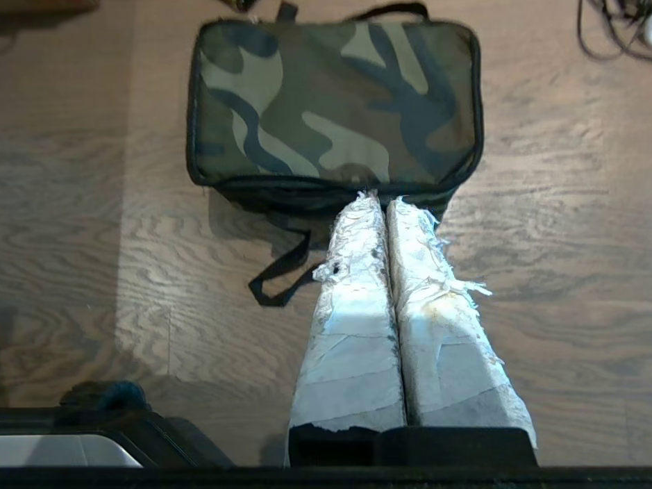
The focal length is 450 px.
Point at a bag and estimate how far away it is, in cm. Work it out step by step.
Position in the image: (337, 104)
Edges: (189, 109), (481, 111)
Size in pixels = sqrt((481 - 189)**2 + (111 - 109)**2) = 292 px
Actual size ~ 31.2 cm
Distance from the camera = focal length * actual size / size in pixels = 450 * 31.2 / 292 = 48.1 cm
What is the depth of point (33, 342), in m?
0.638
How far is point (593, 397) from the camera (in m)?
0.589
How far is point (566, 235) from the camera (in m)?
0.616
